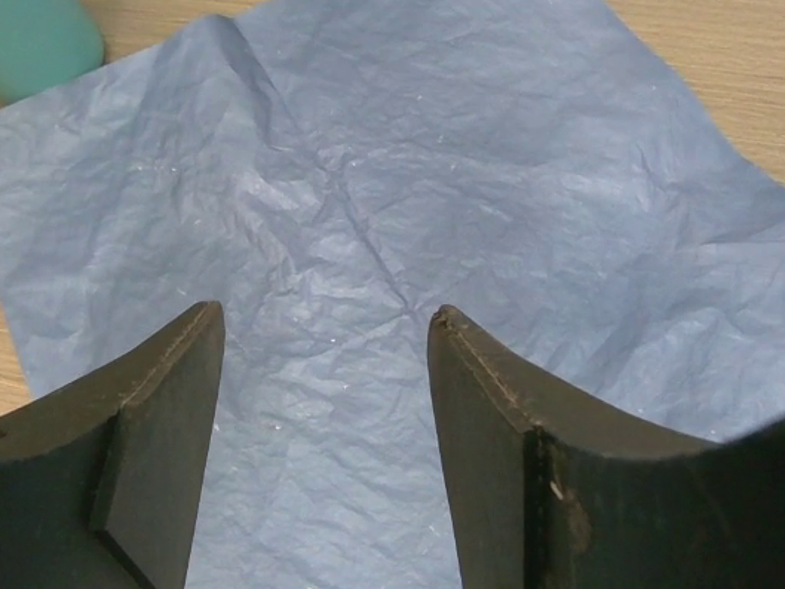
Sideways move to line up with the blue paper located at (404, 144), please. Give it in cm. Answer: Right 5.8 centimetres
The blue paper located at (404, 144): still ahead of the fingertips after they advance 60 centimetres in the direction they face? Answer: No
